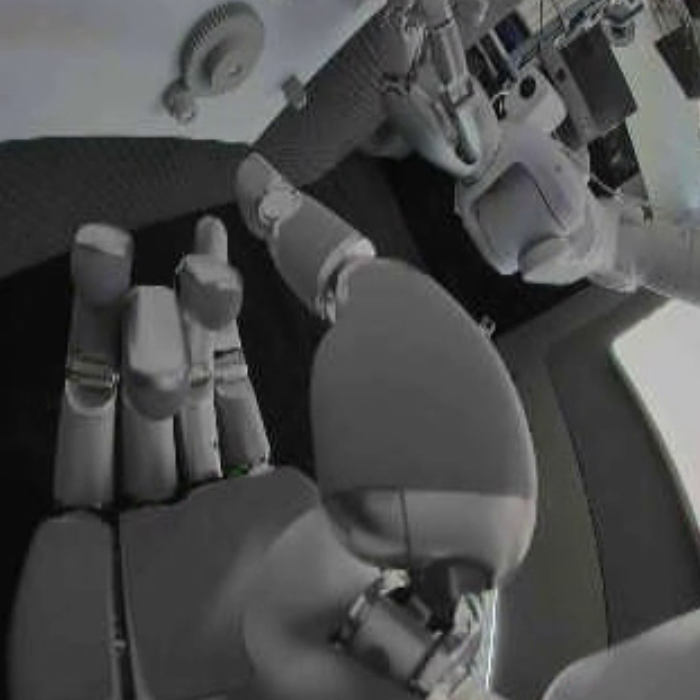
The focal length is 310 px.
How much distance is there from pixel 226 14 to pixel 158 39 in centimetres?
4.0

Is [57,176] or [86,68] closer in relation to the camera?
[86,68]

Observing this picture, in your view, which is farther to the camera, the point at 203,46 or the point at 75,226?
the point at 75,226

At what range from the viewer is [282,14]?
15.1cm

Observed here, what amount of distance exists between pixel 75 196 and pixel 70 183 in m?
0.018

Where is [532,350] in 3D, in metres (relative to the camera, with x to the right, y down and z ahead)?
(1.823, 0.050, 2.829)

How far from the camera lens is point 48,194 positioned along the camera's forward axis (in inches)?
4.77

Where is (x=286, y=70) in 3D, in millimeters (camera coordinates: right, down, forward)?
(-47, -199, 220)

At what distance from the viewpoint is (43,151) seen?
0.095 metres

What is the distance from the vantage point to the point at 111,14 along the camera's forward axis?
0.069 meters

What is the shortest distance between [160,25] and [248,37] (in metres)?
0.055

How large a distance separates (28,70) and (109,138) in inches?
3.28

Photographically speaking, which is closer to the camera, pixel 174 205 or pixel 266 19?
pixel 266 19

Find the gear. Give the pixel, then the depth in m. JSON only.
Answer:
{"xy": [219, 46], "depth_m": 0.124}

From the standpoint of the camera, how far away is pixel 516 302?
9.632ft

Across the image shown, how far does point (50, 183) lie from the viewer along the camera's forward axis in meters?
0.117

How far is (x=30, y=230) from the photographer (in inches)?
5.04

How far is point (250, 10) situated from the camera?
12.4 cm
